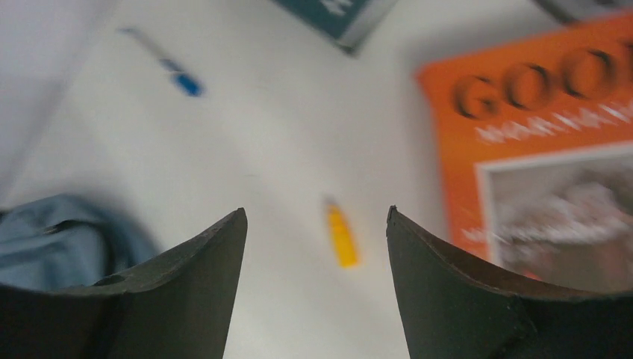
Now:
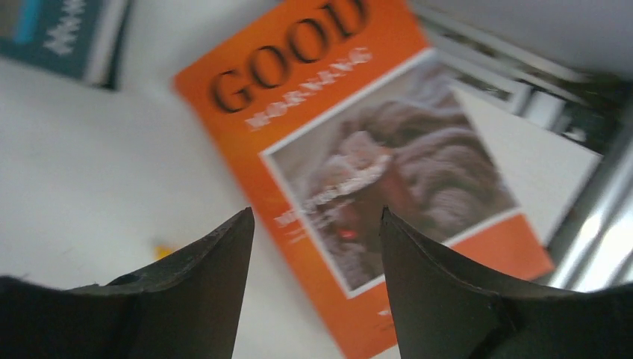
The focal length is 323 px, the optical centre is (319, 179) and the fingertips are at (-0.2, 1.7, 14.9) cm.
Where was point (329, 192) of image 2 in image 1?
[533, 231]
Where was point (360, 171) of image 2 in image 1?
[580, 225]
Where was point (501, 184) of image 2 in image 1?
out of view
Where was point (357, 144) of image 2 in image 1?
[592, 198]
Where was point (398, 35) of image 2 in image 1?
out of view
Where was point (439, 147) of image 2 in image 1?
out of view
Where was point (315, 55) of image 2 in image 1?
[587, 91]
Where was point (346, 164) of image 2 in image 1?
[567, 212]
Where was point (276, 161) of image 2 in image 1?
[491, 179]
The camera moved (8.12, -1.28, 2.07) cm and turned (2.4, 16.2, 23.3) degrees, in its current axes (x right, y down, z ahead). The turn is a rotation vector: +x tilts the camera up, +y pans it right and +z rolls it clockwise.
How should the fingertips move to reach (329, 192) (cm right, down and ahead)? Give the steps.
In image 1: (533, 231)
Lens distortion: small
Corrected for the turn = (533, 231) rotated by (-2.4, -16.2, -23.3) degrees = (427, 176)
Shift in x = 427 − 329 = 98 px
Pixels from centre = 427 − 319 = 108 px
Depth = (focal length × move right − pixels from centre × move ahead) ÷ shift = (323 × 8.12 − 108 × 2.07) ÷ 98 = (2622.76 − 223.56) ÷ 98 = 2399.2 ÷ 98 = 24.5 cm
Right of the camera = (x − centre x) × depth ÷ focal length = (329 − 319) × 24.5 ÷ 323 = 0.8 cm
Down from the camera = (y − centre y) × depth ÷ focal length = (192 − 179) × 24.5 ÷ 323 = 1.0 cm
From the fingertips = (right, down, depth) − fingertips = (0.8, 1.0, 24.5) − (-0.2, 1.7, 14.9) = (1.0, -0.7, 9.6) cm
Would the fingertips close on that exact spot? no
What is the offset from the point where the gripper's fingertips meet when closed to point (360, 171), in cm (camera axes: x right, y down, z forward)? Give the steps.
In image 1: (580, 225)
Lens distortion: small
Corrected for the turn = (580, 225) rotated by (-2.4, -16.2, -23.3) degrees = (456, 156)
Shift in x = 456 − 360 = 96 px
Pixels from centre = 456 − 319 = 137 px
Depth = (focal length × move right − pixels from centre × move ahead) ÷ shift = (323 × 8.12 − 137 × 2.07) ÷ 96 = (2622.76 − 283.59) ÷ 96 = 2339.17 ÷ 96 = 24.4 cm
Right of the camera = (x − centre x) × depth ÷ focal length = (360 − 319) × 24.4 ÷ 323 = 3.1 cm
Down from the camera = (y − centre y) × depth ÷ focal length = (171 − 179) × 24.4 ÷ 323 = -0.6 cm
From the fingertips = (right, down, depth) − fingertips = (3.1, -0.6, 24.4) − (-0.2, 1.7, 14.9) = (3.3, -2.3, 9.5) cm
Would the fingertips close on that exact spot? no
